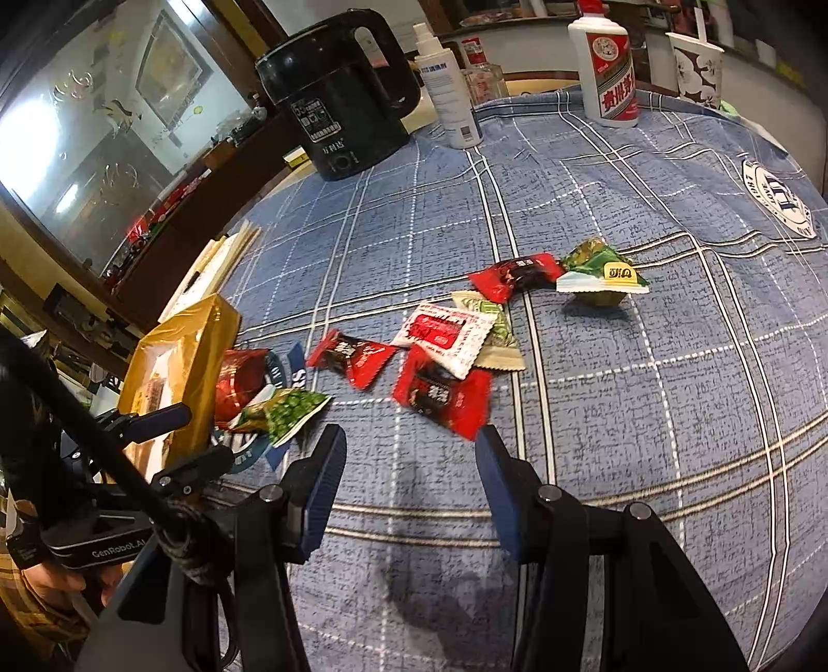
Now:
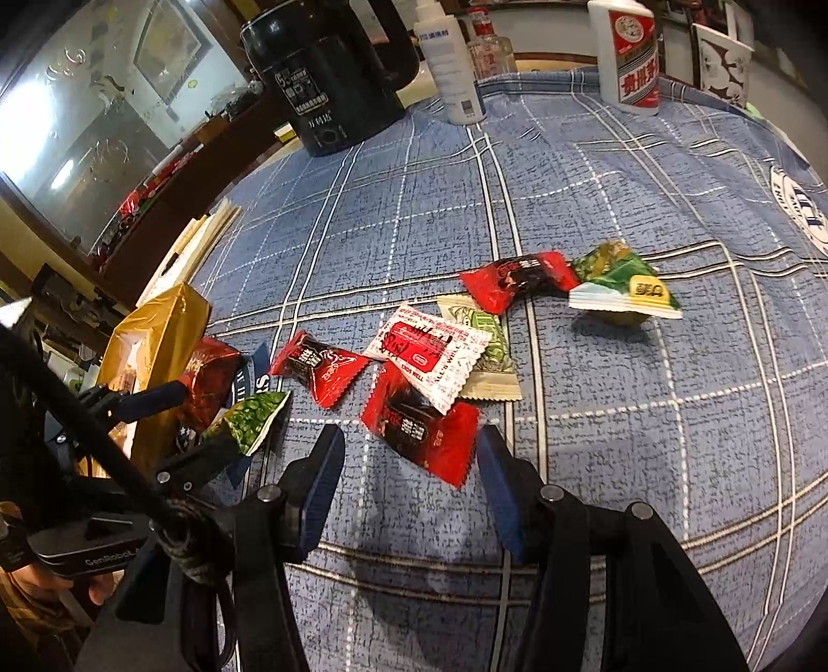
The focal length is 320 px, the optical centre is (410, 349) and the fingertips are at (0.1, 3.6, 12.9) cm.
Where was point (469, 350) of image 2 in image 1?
[480, 329]
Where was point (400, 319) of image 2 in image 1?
[421, 312]
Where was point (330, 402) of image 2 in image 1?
[365, 385]
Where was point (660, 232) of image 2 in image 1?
[634, 229]
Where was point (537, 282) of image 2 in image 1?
[532, 277]
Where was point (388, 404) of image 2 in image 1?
[418, 376]
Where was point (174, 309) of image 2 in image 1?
[209, 318]
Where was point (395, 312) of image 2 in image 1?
[416, 308]
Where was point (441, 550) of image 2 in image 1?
[467, 499]
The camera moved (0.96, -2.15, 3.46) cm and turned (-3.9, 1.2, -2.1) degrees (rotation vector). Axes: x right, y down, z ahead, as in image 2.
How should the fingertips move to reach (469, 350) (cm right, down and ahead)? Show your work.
In image 1: (480, 329)
Lens distortion: small
Without the rotation = (480, 329) rotated by (3.9, -1.2, 2.1) degrees = (475, 310)
Parallax in y = 310 - 350 = -40 px
Pixels from centre = 310 - 349 = -39 px
Depth = (focal length * move down - pixels from centre * move ahead) / parallax = (320 * (-2.15) - (-39) * 3.46) / (-40) = (-688 - (-134.94)) / (-40) = -553.06 / (-40) = 13.8 cm
Right of the camera = (x - centre x) * depth / focal length = (469 - 410) * 13.8 / 320 = 2.5 cm
Down from the camera = (y - centre y) * depth / focal length = (350 - 349) * 13.8 / 320 = 0.0 cm
Offset = (right, down, depth) - fingertips = (2.5, 0.0, 13.8) - (0.1, 3.6, 12.9) = (2.4, -3.6, 0.9) cm
Between the fingers? no
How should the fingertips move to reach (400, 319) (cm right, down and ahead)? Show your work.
In image 1: (421, 312)
Lens distortion: small
Without the rotation = (421, 312) rotated by (3.9, -1.2, 2.1) degrees = (416, 290)
Parallax in y = 290 - 319 = -29 px
Pixels from centre = 290 - 349 = -59 px
Depth = (focal length * move down - pixels from centre * move ahead) / parallax = (320 * (-2.15) - (-59) * 3.46) / (-29) = (-688 - (-204.14)) / (-29) = -483.86 / (-29) = 16.7 cm
Right of the camera = (x - centre x) * depth / focal length = (400 - 410) * 16.7 / 320 = -0.5 cm
Down from the camera = (y - centre y) * depth / focal length = (319 - 349) * 16.7 / 320 = -1.6 cm
Offset = (right, down, depth) - fingertips = (-0.5, -1.6, 16.7) - (0.1, 3.6, 12.9) = (-0.6, -5.2, 3.8) cm
Between the fingers? no
